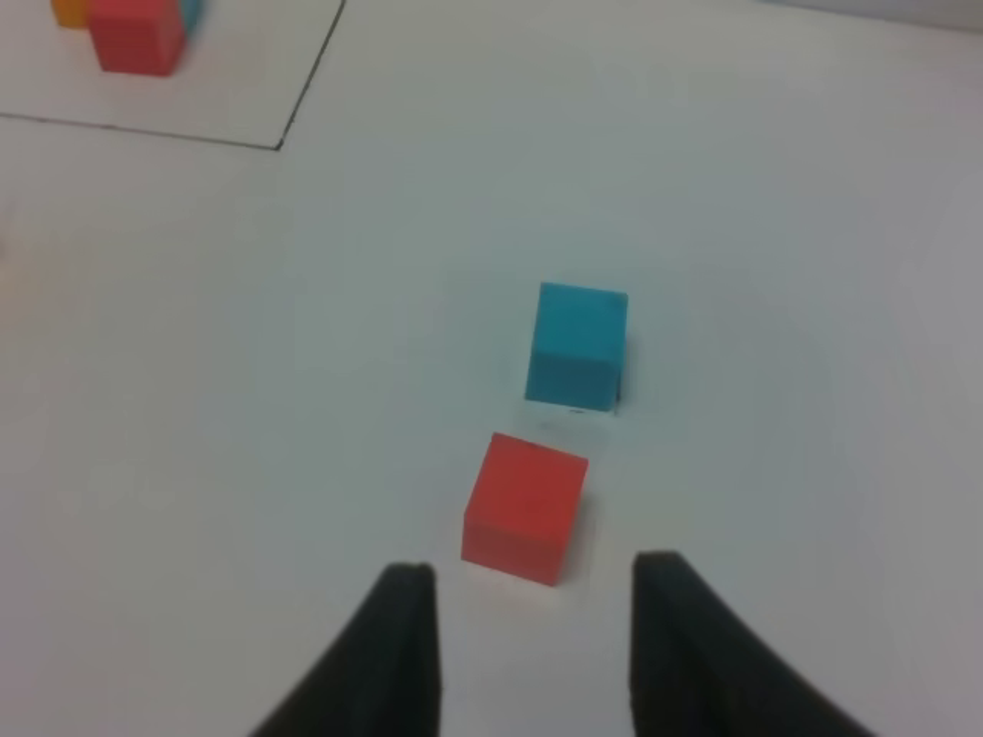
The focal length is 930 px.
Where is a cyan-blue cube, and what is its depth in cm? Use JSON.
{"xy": [578, 344], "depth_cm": 41.1}
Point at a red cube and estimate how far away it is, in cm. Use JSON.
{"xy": [526, 507], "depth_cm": 36.4}
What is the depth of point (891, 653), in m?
0.378
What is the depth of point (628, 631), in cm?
37.4
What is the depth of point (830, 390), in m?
0.458
